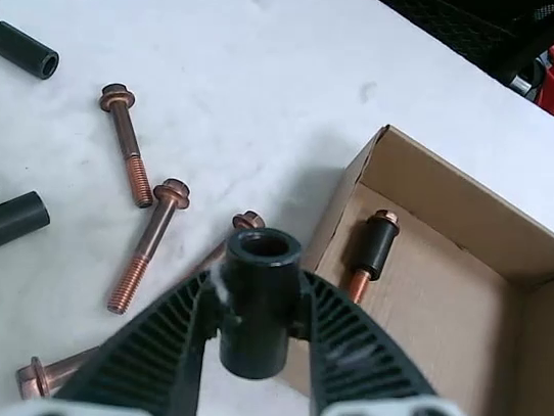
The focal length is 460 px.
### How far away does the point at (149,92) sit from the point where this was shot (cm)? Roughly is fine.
~30cm

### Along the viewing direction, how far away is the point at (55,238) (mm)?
~237mm

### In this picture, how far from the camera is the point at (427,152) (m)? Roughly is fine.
~0.28m

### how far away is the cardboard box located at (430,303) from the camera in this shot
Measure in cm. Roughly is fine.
~29cm

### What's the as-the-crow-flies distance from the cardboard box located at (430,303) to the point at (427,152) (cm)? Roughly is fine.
~9cm

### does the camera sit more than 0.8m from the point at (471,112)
No

